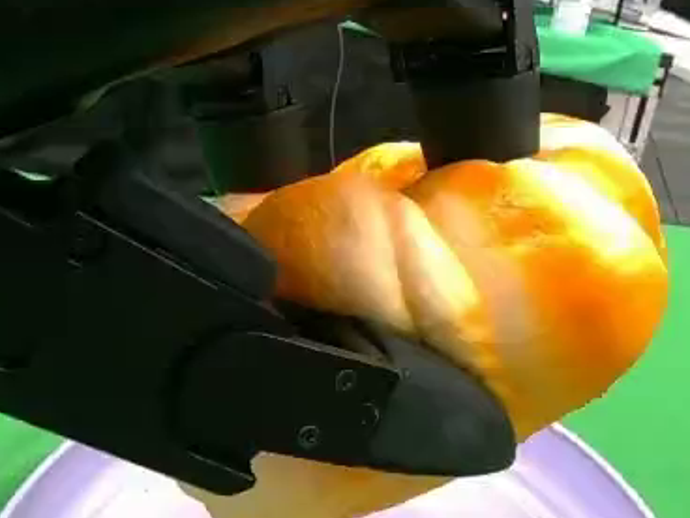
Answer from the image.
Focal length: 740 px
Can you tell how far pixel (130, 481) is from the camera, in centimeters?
I'd say 25.6 centimeters.
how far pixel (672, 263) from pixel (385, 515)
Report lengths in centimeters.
About 33.0 centimeters.
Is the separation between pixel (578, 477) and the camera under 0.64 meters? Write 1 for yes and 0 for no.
1
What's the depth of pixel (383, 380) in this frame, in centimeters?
Approximately 10.0 centimeters.
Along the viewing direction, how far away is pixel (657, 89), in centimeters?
Roughly 98.4 centimeters from the viewpoint.
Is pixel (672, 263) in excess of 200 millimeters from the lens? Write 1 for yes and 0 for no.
1
